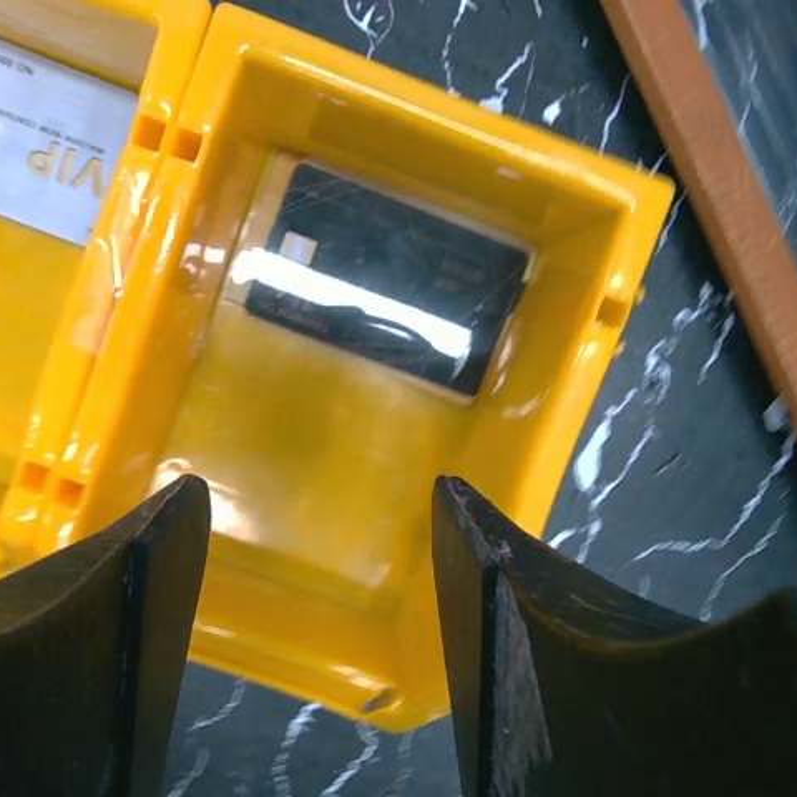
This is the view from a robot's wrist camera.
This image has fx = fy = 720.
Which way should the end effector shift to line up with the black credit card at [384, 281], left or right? Right.
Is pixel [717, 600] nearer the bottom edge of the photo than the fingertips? Yes.
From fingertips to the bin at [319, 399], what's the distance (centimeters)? Approximately 10.5 centimeters.
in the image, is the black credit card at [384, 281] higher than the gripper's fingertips Yes.
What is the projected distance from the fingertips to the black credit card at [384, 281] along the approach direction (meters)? Approximately 0.108 meters.
